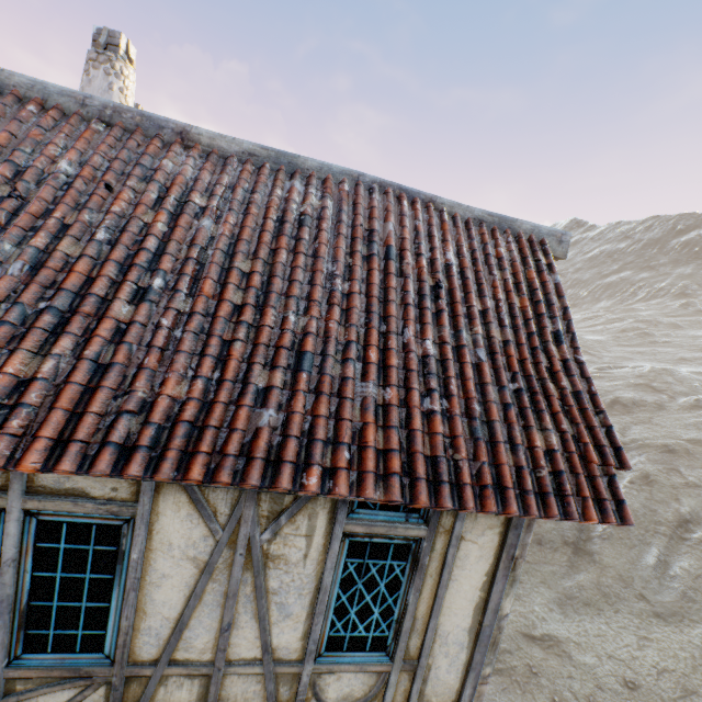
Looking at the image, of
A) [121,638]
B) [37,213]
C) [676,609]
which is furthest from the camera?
[676,609]

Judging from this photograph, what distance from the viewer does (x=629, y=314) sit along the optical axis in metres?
60.2

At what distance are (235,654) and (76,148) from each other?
5.13 meters

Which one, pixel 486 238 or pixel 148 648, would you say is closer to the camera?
pixel 148 648

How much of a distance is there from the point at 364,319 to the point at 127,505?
8.38ft

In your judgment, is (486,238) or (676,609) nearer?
(486,238)

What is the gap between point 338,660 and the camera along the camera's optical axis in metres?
3.34

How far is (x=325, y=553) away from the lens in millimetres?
3133

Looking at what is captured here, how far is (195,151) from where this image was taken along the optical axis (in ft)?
13.5

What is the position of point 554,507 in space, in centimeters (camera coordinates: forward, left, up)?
(301, -174, -134)

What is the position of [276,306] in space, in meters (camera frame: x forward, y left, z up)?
(3.35, 0.71, 0.42)

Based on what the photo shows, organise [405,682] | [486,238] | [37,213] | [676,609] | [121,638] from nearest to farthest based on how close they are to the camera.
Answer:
[121,638], [37,213], [405,682], [486,238], [676,609]

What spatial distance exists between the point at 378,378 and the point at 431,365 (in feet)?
1.89

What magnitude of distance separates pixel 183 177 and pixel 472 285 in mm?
3501

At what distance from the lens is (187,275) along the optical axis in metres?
3.22

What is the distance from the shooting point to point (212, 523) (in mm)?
2863

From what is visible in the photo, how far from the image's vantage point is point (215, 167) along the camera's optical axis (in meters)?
4.12

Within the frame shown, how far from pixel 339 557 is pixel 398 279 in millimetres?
2888

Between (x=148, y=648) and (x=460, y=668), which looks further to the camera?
(x=460, y=668)

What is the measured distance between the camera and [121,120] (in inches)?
157

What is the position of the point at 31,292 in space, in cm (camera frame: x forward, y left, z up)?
(276, 251, 46)

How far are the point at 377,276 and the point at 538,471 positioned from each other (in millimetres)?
2470

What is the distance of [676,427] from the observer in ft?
88.1
